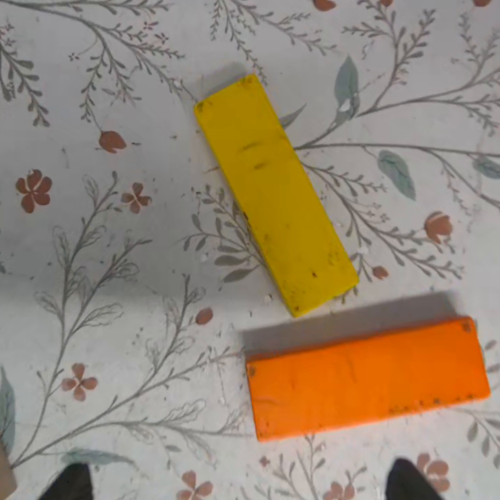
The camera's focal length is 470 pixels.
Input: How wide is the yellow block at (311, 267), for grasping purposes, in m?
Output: 0.028
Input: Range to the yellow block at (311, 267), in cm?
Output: 17.9
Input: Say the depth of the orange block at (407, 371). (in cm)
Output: 17.4
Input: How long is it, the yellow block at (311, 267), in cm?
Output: 8.9
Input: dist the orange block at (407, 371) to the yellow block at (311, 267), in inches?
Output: 2.0
